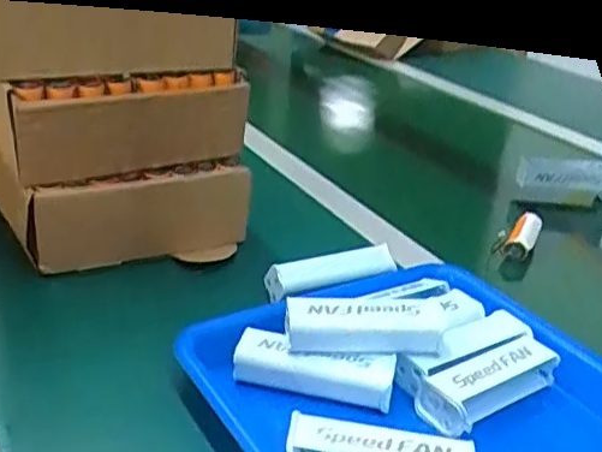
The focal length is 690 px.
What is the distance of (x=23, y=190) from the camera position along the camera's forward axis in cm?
53.7

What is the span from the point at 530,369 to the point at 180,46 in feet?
1.295

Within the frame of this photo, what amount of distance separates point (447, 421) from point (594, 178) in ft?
1.476

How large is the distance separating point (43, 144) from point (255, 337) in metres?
0.228

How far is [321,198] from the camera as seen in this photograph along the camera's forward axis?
2.154 ft

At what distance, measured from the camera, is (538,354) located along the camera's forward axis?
1.525 ft

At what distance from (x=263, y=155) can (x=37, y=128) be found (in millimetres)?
192

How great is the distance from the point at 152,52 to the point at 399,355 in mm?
304

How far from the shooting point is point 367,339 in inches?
17.24

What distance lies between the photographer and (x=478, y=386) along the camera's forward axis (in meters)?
0.427

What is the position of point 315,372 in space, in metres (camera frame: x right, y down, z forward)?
(0.009, 0.092, 0.438)

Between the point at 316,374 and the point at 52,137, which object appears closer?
the point at 316,374

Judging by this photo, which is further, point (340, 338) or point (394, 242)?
point (394, 242)

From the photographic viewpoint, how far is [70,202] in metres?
0.529

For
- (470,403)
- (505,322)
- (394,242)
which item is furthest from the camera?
(394,242)

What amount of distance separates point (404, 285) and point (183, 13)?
28.0 cm

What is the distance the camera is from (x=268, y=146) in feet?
1.987

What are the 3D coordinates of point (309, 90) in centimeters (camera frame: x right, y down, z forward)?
(2.1, -33.7, 172.8)

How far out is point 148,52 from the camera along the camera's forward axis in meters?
0.541

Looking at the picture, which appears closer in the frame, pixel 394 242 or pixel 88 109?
pixel 88 109

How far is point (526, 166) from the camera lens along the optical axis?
0.764 meters

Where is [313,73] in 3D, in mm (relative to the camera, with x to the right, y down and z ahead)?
(27, -341, 1555)

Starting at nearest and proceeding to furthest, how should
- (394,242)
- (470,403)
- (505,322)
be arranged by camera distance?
(470,403), (505,322), (394,242)
